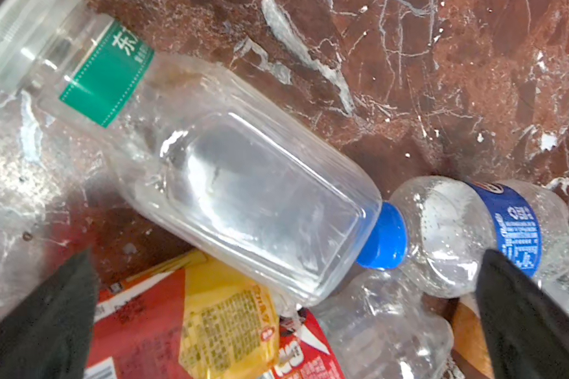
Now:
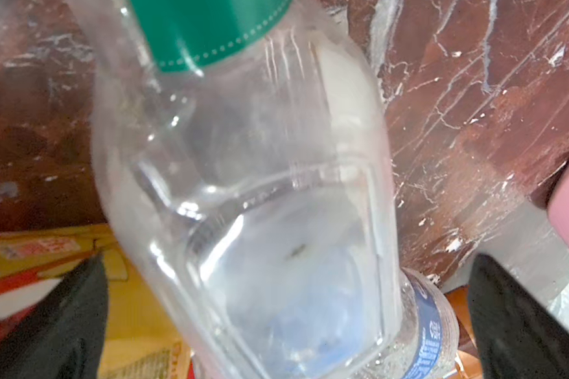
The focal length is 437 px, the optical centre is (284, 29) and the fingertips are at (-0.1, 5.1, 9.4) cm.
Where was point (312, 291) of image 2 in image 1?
[259, 193]
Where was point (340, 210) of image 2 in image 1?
[228, 139]
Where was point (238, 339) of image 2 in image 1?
[242, 242]
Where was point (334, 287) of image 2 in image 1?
[277, 186]
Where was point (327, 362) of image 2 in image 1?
[325, 238]
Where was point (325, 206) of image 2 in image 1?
[210, 141]
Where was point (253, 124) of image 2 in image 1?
[155, 123]
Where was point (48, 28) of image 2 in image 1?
[93, 149]
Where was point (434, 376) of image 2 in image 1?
[563, 256]
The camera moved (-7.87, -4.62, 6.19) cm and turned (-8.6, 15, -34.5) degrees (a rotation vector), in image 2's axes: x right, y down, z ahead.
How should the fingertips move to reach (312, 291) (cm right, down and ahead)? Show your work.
Same point in image 1: (259, 193)
Lens distortion: small
With the camera's turn undone = (259, 193) rotated by (8.6, -15, 34.5) degrees = (75, 56)
Disparity in x = 75 − 312 = -237 px
Pixels from centre = 75 − 284 = -209 px
Depth = (focal length × move right − pixels from centre × move ahead) / disparity = (437 × (-7.87) − (-209) × 6.19) / (-237) = (-3439.19 − (-1293.71)) / (-237) = -2145.48 / (-237) = 9.1 cm
Right of the camera ≈ 0.6 cm
Down from the camera ≈ 5.1 cm
From the fingertips = (right, down, depth) − fingertips = (0.6, 5.1, 9.1) − (-0.1, 5.1, 9.4) = (0.7, 0.0, -0.3) cm
Between the fingers? yes
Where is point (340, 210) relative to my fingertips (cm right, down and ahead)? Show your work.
Same point in image 1: (228, 139)
Lens distortion: small
With the camera's turn undone = (228, 139) rotated by (8.6, -15, 34.5) degrees = (76, -8)
Disparity in x = 76 − 340 = -264 px
Pixels from centre = 76 − 284 = -208 px
Depth = (focal length × move right − pixels from centre × move ahead) / disparity = (437 × (-7.87) − (-208) × 6.19) / (-264) = (-3439.19 − (-1287.52)) / (-264) = -2151.67 / (-264) = 8.2 cm
Right of the camera ≈ 1.1 cm
Down from the camera ≈ 3.1 cm
From the fingertips = (right, down, depth) − fingertips = (1.1, 3.1, 8.2) − (-0.1, 5.1, 9.4) = (1.2, -2.0, -1.2) cm
Between the fingers? no
